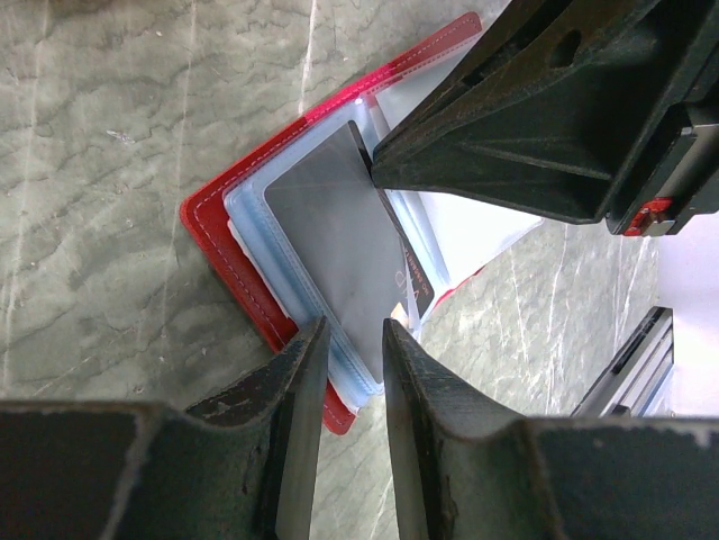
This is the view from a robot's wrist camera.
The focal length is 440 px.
Question: Which is the more faraway one, pixel column 202, row 253 or pixel column 383, row 252?
Answer: pixel column 383, row 252

Question: Next: pixel column 38, row 362 or pixel column 390, row 45, which is closer to the camera?
Answer: pixel column 38, row 362

Question: Tell me the distance from the camera to pixel column 244, row 132. (Unit: inches) Number only.
Answer: 5.5

Question: need distance pixel column 244, row 132 to pixel column 202, row 253
(Unit: inches) Number only.
Answer: 1.6

Question: What's the depth of pixel column 190, row 284 in this frame, in inches? Number only.
Answer: 5.1

Question: depth from camera for pixel column 233, row 271
(Unit: inches) Number only.
Answer: 5.4

Question: Between pixel column 190, row 284 and pixel column 233, row 271, what's the distance, in inches? Number only.
Answer: 0.5

